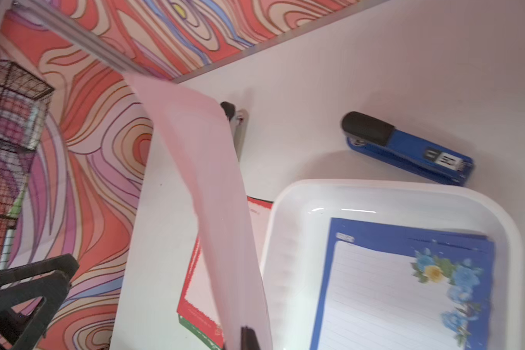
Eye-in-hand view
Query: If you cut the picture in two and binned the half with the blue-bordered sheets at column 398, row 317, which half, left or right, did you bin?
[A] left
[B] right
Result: [B] right
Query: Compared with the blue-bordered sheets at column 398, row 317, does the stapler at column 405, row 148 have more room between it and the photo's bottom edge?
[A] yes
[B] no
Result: [A] yes
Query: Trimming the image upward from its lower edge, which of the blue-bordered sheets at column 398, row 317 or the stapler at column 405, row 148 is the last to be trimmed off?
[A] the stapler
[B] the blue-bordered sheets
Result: [A] the stapler
